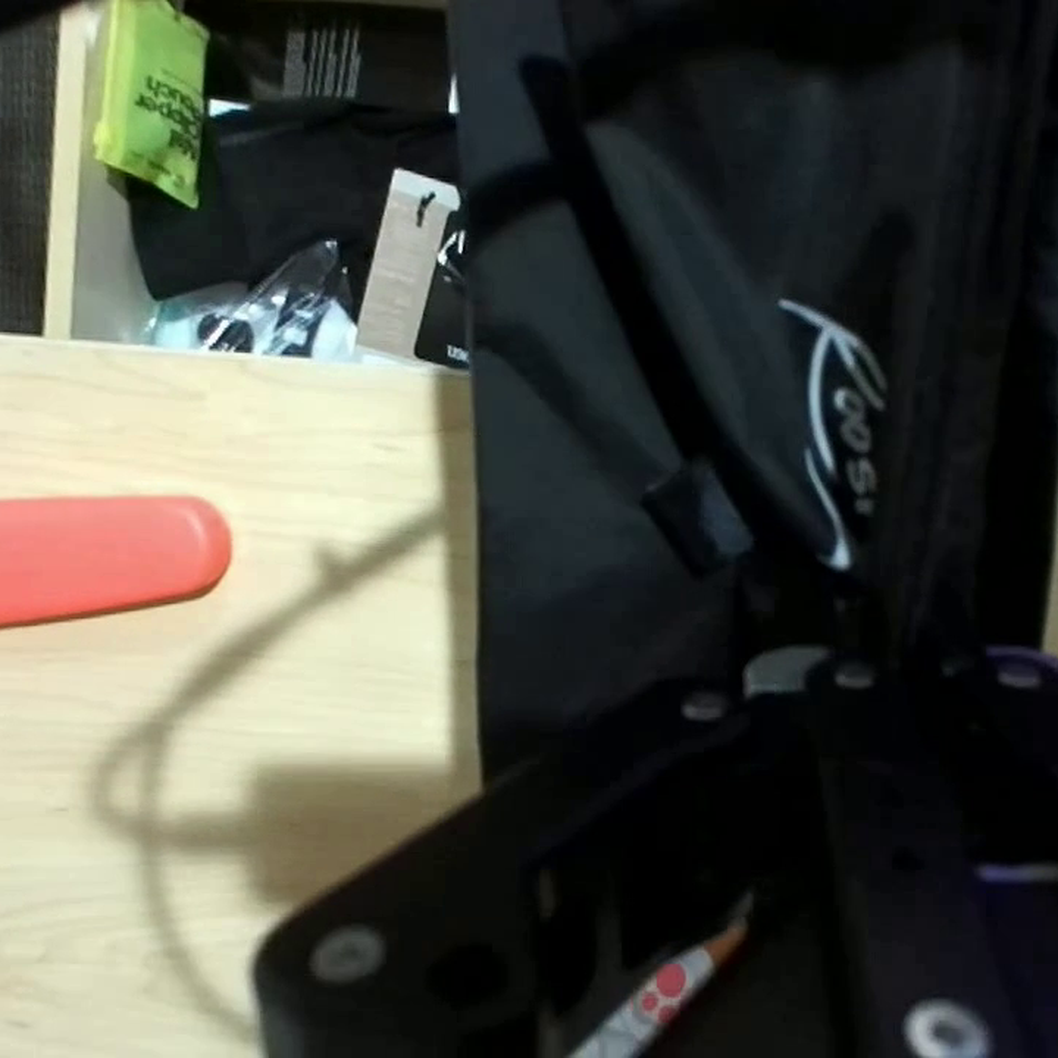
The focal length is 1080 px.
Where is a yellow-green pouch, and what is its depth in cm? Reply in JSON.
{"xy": [147, 137], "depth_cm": 50.5}
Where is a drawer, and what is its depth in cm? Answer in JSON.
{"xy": [96, 284], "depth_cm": 50.8}
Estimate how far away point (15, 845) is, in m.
0.383
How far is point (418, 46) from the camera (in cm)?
53.5
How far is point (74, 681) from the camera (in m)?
0.377
